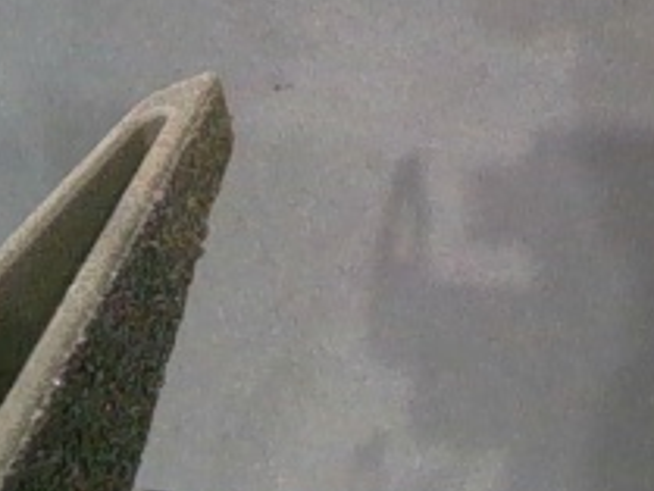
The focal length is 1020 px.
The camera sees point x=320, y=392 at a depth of 31 cm.
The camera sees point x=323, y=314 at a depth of 31 cm.
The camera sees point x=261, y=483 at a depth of 32 cm.
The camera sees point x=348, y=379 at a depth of 31 cm.
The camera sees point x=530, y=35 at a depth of 29 cm.
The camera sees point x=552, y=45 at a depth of 29 cm.
